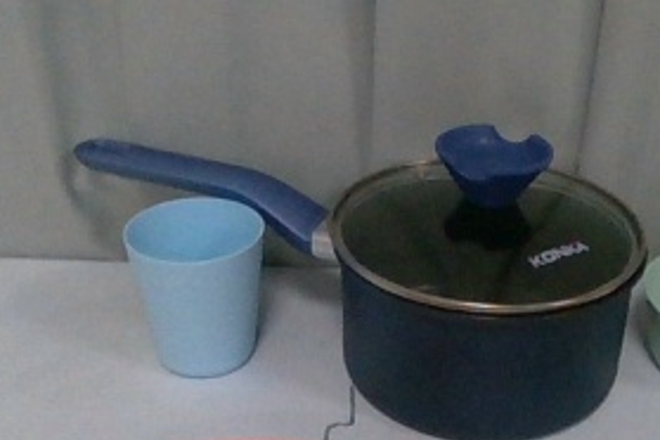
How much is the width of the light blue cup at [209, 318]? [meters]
0.064 m.
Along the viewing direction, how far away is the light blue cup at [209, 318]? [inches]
20.3 in.
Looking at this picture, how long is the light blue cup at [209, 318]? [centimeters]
10.1 cm.
